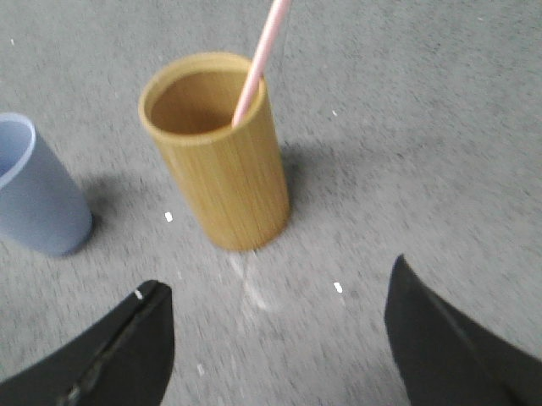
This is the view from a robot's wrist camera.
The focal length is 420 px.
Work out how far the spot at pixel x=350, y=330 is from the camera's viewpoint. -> approx. 29.0 cm
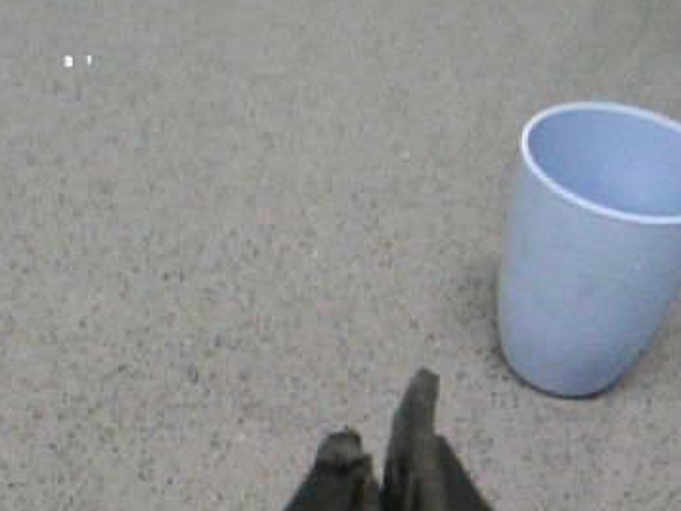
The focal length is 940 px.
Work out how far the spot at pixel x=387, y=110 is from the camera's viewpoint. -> approx. 56.1 cm
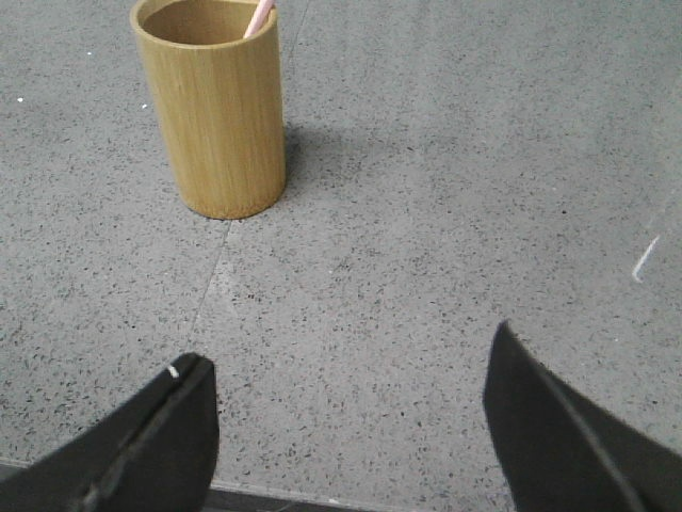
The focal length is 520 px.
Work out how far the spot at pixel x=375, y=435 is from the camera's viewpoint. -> approx. 27.5 cm
